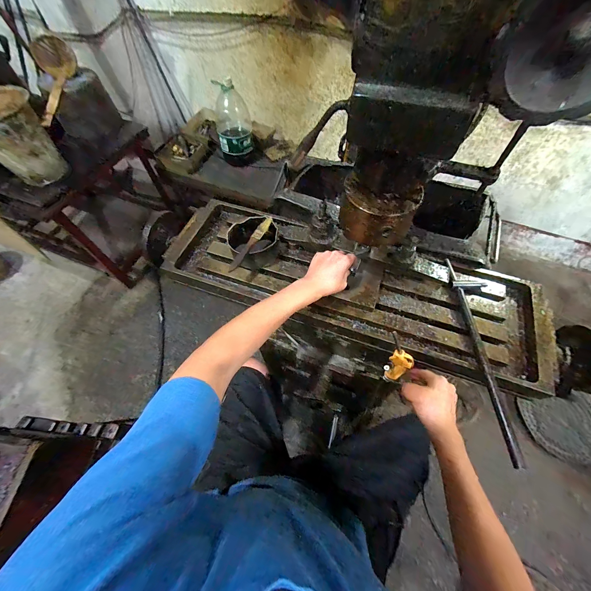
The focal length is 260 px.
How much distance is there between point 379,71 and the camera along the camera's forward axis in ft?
0.839

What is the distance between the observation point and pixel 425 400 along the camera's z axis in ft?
1.416

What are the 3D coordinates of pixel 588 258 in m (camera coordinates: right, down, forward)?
(1.720, -0.218, 1.550)

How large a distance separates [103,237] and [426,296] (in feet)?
8.372

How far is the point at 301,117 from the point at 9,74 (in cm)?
133.3

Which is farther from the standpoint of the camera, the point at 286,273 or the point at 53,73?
the point at 53,73

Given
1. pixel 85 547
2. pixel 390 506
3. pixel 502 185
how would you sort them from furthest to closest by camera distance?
pixel 502 185, pixel 390 506, pixel 85 547

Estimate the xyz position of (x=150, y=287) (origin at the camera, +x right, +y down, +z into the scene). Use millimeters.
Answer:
(-915, -52, 1666)

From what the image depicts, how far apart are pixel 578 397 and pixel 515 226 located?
0.971 meters

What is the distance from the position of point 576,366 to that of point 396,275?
394 millimetres

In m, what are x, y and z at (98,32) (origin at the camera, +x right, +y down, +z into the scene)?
(-1.047, -1.399, 1.406)

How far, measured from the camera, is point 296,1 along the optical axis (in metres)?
1.115

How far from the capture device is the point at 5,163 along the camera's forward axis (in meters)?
0.946

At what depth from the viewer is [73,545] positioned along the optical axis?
16.2 cm

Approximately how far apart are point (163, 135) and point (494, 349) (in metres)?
2.328

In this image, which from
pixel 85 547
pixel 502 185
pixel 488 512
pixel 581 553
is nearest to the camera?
pixel 85 547

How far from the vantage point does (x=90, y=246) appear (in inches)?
59.96

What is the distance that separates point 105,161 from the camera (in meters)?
1.371

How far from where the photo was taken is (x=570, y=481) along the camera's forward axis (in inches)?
45.21

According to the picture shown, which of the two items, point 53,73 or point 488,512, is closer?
point 488,512

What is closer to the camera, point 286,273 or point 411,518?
point 286,273

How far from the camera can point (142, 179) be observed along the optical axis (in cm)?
212.3

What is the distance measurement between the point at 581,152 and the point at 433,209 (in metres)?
1.040
